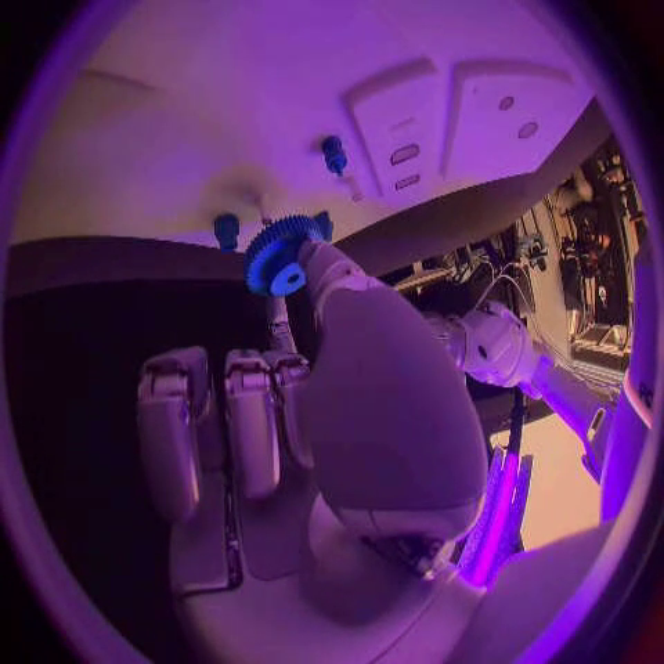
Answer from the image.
| the point at (339, 188) camera distance | 15.0 cm |
| the point at (223, 275) depth estimate | 27.2 cm |
| measured depth of the point at (367, 241) | 29.9 cm |
| spatial distance the point at (339, 188) to the point at (432, 190) | 11.3 cm |
| the point at (240, 166) to the point at (367, 241) straight line | 24.3 cm |
| the point at (432, 190) distance from lens | 16.8 cm |
